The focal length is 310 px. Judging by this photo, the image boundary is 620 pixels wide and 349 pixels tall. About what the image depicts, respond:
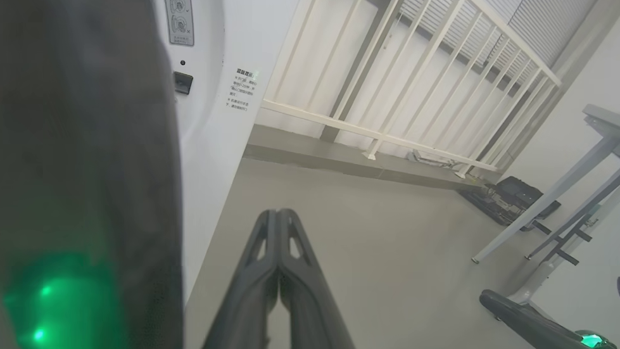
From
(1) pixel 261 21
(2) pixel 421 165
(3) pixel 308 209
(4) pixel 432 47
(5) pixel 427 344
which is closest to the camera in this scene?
(1) pixel 261 21

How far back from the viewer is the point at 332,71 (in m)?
1.291

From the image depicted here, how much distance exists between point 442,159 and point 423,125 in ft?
1.202

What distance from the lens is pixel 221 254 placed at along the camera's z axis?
0.755 m

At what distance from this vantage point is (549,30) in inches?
68.99

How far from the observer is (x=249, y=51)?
1.046 feet

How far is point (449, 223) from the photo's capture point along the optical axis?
1572 millimetres

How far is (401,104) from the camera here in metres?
1.519

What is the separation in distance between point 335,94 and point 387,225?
1.964ft

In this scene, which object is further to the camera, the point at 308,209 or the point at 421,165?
the point at 421,165

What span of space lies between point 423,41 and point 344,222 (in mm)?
856

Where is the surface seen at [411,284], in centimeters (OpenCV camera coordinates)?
(31.5, 34.2, 100.4)

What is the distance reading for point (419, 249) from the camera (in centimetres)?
123.0

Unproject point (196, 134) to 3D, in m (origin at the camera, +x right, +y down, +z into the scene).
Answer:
(-0.131, -0.046, 0.349)

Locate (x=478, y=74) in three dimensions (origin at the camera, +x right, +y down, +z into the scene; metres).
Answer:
(0.864, -0.516, 1.632)

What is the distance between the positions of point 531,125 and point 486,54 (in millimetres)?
811

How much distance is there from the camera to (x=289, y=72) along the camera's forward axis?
1.214 metres

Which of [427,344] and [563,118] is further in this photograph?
[563,118]

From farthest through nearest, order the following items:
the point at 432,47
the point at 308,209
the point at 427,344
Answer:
the point at 432,47, the point at 308,209, the point at 427,344

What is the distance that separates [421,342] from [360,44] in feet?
3.445

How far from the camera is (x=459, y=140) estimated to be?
1906 millimetres

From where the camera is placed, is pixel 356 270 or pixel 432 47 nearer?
pixel 356 270

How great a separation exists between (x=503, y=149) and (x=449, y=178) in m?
0.526
